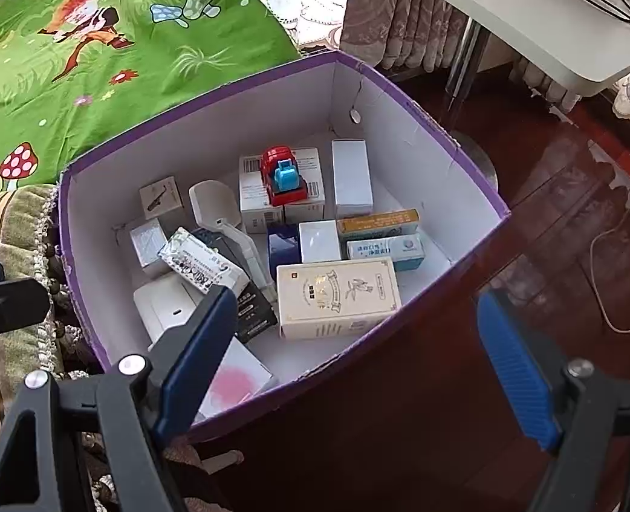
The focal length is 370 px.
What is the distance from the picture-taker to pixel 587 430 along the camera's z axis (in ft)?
0.169

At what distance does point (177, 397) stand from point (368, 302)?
228 mm

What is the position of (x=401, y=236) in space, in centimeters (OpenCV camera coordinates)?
(8.6, -1.9, 36.3)

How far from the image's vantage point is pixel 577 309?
0.866 meters

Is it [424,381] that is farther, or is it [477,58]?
[424,381]

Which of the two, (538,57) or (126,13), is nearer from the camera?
(538,57)

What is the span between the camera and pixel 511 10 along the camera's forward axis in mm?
251

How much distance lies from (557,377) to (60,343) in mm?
254

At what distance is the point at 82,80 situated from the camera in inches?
13.17

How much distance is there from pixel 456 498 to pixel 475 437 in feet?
0.503

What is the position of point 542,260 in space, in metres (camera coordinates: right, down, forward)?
(0.657, 0.038, 0.947)

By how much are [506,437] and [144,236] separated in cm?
83.8

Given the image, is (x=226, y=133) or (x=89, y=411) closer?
(x=89, y=411)

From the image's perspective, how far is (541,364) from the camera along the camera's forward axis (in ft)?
0.240

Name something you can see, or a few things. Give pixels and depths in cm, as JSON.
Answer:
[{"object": "red toy truck", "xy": [282, 174], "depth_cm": 30.6}]

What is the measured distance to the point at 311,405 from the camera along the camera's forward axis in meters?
0.771

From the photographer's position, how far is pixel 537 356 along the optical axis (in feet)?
0.249

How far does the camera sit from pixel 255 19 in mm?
346
